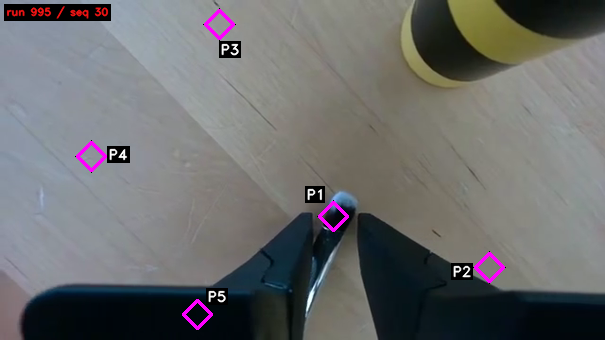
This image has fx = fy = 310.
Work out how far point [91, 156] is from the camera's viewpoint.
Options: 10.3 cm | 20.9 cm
10.3 cm
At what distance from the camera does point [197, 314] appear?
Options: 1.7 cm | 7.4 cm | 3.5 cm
3.5 cm
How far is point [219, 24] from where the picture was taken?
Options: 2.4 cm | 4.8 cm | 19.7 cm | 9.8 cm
9.8 cm
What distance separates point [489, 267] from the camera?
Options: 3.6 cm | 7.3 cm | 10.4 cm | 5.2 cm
10.4 cm
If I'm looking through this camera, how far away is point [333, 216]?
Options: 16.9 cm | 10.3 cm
10.3 cm
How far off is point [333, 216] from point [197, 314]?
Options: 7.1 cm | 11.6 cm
7.1 cm
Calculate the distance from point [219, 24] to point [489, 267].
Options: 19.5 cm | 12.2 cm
12.2 cm
